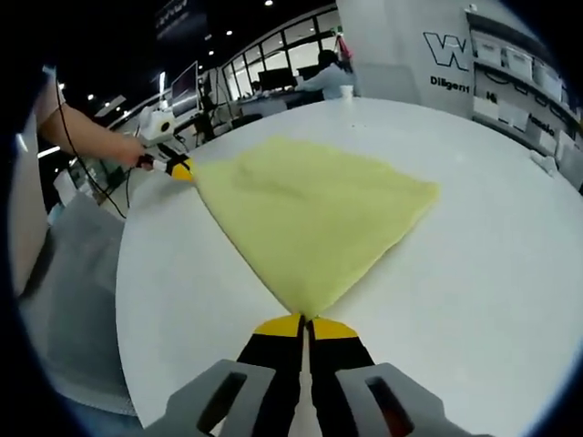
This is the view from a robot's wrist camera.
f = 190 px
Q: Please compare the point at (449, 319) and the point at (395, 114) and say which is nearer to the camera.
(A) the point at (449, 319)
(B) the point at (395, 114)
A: A
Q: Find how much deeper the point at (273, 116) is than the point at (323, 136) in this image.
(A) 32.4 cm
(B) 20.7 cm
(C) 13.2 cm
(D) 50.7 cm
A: A
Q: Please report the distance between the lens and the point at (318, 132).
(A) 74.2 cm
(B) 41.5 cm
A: B
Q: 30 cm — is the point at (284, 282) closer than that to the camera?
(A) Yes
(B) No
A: A
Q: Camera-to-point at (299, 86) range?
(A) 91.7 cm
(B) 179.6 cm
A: B
